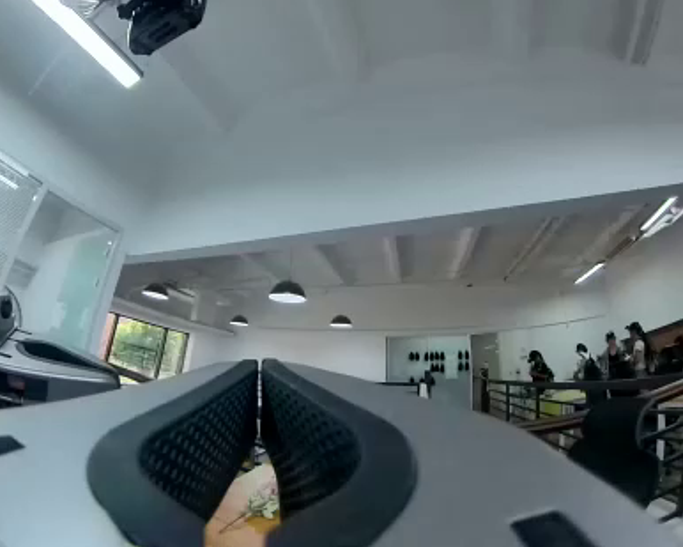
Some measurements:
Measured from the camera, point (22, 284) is 1.32 m away.
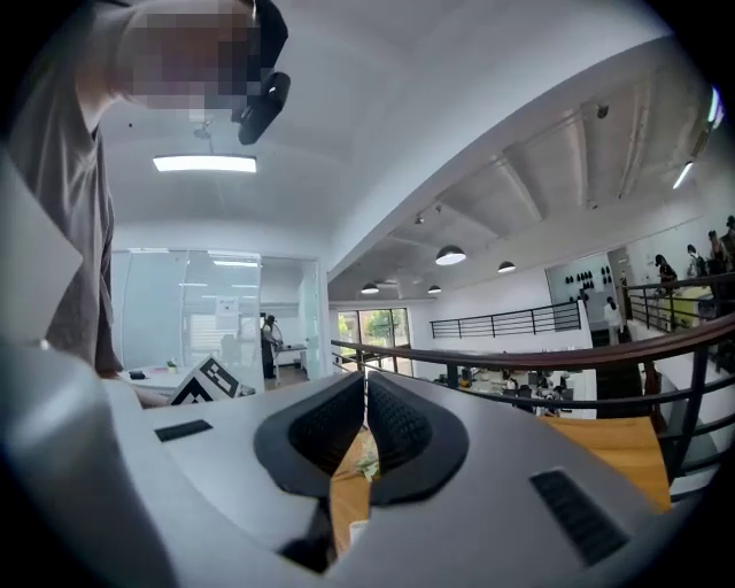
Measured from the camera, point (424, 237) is 4.69 m away.
